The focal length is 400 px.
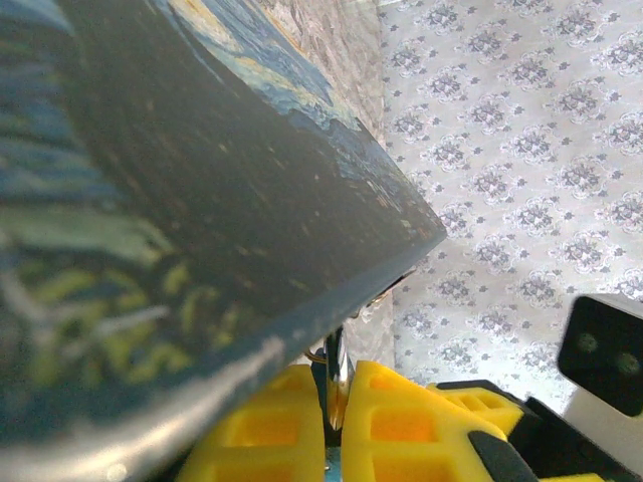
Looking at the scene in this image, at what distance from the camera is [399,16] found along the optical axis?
67.3 cm

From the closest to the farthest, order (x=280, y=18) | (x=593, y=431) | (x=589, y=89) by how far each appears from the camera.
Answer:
1. (x=593, y=431)
2. (x=280, y=18)
3. (x=589, y=89)

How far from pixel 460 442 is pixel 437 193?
2.068 feet

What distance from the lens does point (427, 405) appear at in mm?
71

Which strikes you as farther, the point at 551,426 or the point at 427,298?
the point at 427,298

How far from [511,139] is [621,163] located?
0.150 meters

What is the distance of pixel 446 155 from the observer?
2.127 ft

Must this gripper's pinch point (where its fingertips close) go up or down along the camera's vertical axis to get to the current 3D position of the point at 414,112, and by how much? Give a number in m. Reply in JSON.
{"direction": "up", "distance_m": 0.252}

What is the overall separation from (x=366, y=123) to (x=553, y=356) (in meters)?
0.451

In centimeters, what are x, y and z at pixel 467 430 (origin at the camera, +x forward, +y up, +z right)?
(6.2, -3.0, 2.4)

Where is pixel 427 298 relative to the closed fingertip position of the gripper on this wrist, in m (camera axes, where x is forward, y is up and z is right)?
(0.569, -0.062, 0.180)

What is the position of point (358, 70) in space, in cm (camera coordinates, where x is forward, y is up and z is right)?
(52.8, 22.9, 5.2)

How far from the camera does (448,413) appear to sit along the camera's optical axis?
0.068m

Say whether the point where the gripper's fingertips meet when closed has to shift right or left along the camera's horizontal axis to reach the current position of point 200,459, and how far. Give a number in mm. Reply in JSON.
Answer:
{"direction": "left", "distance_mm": 19}

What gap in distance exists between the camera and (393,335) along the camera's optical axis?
688 millimetres

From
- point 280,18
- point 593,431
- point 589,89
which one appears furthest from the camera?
point 589,89

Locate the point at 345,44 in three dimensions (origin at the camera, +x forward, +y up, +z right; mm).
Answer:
(476, 239, 31)

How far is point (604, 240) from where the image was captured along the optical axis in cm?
56.8

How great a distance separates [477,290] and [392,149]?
27.6cm

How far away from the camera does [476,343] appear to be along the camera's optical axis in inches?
25.05

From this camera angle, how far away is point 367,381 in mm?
81

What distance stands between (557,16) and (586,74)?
100 mm

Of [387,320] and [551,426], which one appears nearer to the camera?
[551,426]

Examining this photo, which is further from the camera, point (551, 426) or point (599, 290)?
point (599, 290)

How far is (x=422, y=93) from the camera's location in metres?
0.661

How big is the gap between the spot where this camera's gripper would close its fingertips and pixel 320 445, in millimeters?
34

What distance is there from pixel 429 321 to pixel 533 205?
9.70 inches
